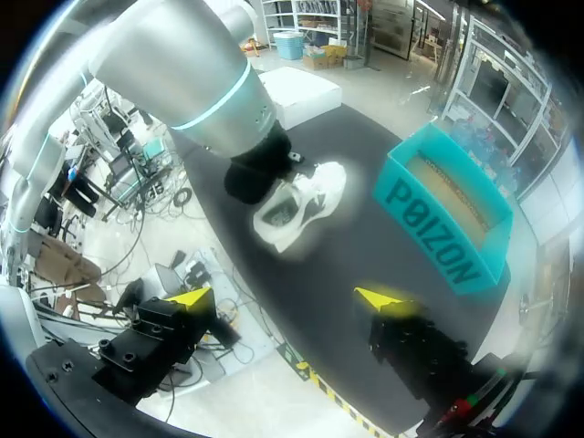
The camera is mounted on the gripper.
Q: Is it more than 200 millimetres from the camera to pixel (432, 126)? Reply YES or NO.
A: YES.
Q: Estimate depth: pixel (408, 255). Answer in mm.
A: It's 415 millimetres away.
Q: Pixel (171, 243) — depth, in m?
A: I'd estimate 1.361 metres.
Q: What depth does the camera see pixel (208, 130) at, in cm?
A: Looks like 14.3 centimetres.
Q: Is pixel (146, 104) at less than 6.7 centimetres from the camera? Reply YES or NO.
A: NO.
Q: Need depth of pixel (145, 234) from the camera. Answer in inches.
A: It's 56.7 inches away.
